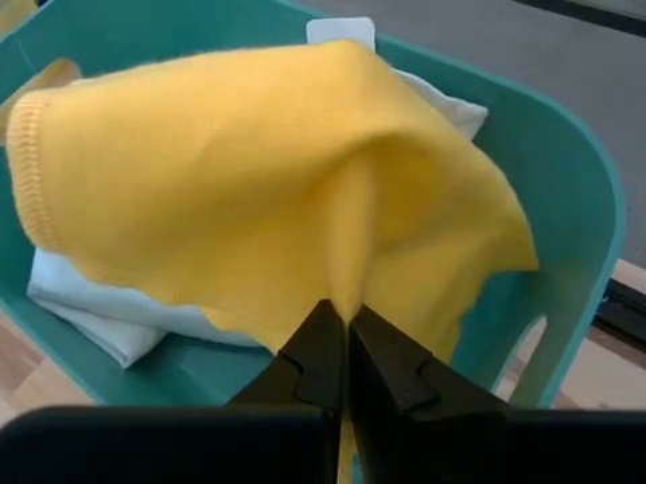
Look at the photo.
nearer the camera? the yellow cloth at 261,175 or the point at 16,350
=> The yellow cloth at 261,175.
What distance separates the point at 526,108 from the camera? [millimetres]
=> 164 millimetres.
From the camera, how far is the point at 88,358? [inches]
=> 7.8 inches.
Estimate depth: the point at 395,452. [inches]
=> 2.6 inches.
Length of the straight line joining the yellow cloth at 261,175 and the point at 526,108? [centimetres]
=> 11.3 centimetres.
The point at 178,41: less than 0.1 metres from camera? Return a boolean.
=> False
